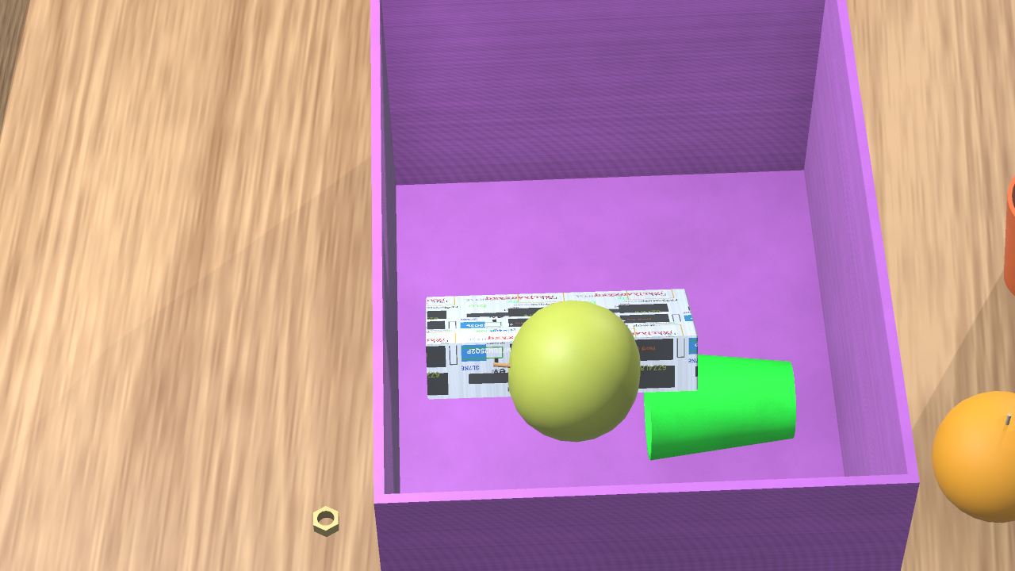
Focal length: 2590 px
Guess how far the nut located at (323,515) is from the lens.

167 cm

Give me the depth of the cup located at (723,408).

164 cm

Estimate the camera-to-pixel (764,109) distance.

178 cm

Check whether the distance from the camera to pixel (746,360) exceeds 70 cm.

Yes

